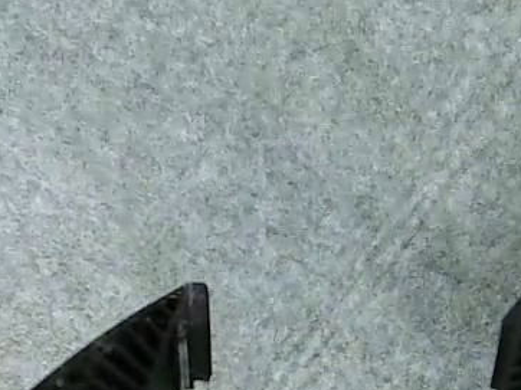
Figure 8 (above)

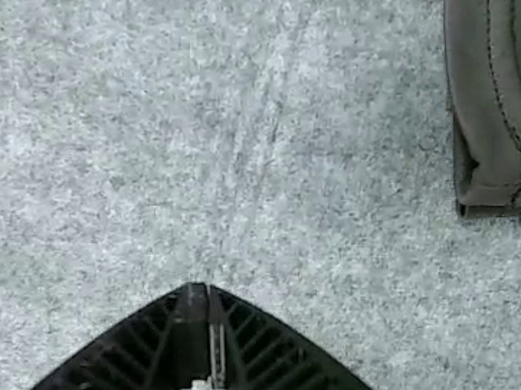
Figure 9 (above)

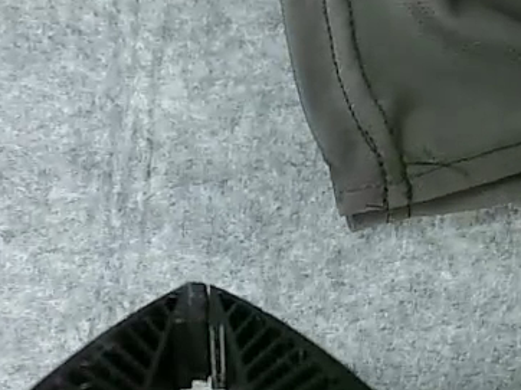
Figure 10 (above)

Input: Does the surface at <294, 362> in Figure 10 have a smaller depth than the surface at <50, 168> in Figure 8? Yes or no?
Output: Yes.
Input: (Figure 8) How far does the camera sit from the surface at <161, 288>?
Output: ~25.0 cm.
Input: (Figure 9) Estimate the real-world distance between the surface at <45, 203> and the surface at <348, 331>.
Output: ~10.5 cm.
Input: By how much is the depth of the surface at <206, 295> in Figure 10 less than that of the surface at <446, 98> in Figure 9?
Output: 6.1 cm.
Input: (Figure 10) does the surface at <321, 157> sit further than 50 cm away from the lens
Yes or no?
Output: No.
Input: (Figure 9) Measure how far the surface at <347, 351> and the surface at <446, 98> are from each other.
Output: ~8.5 cm.
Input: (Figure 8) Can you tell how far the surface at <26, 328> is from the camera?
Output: ~25.6 cm.
